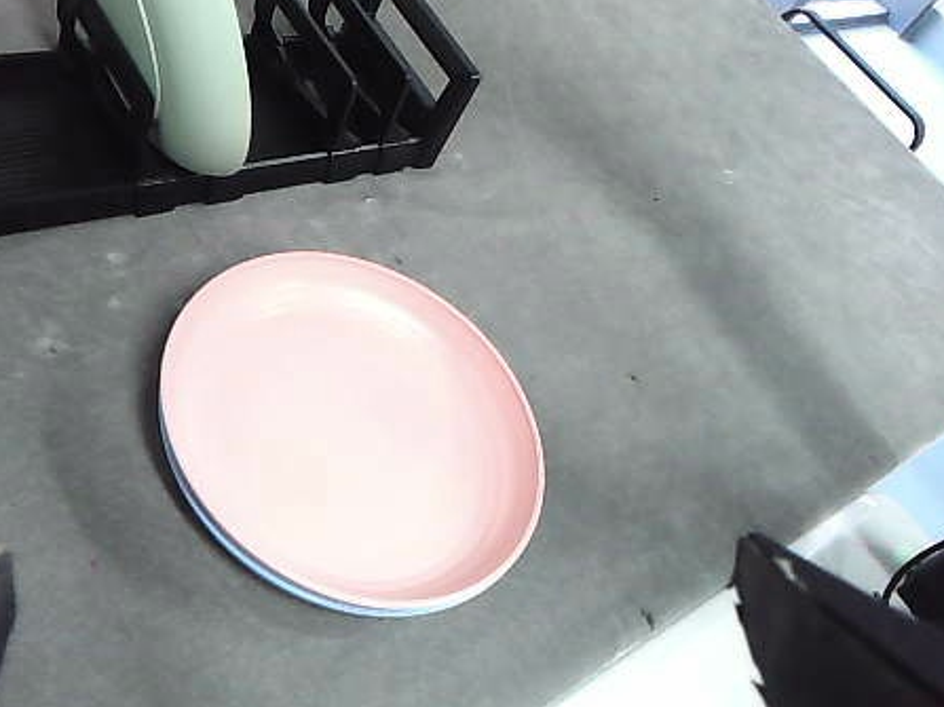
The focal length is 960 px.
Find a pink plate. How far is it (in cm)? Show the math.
Location: (353, 437)
Edge pixels: (183, 314), (520, 550)
Span in the image = sqrt((520 - 183)^2 + (550 - 314)^2) = 411 px
True span: about 19.9 cm
Distance from the camera = focal length * true span / span in the image = 960 * 19.9 / 411 = 46.5 cm
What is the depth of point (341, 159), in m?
0.60
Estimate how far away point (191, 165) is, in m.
0.50
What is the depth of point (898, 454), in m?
0.66
